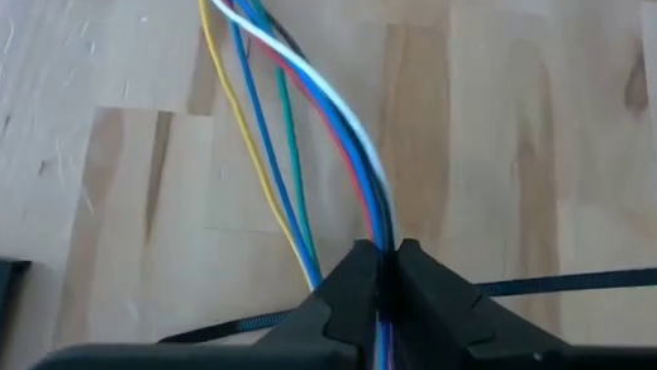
which is deeper pixel 127,213 or pixel 431,24
It's pixel 431,24.
If I drew a straight line from pixel 431,24 to pixel 533,80, how long would it be?
About 4.8 centimeters apart.
Distance of pixel 180,65 from the lens?
That's 15.7 centimeters.
From where this photo was taken, how far away is pixel 52,110?
That's 15.1 centimeters.
Where along the depth axis is pixel 318,233, counting from the camera?
About 14.9 centimeters from the camera.
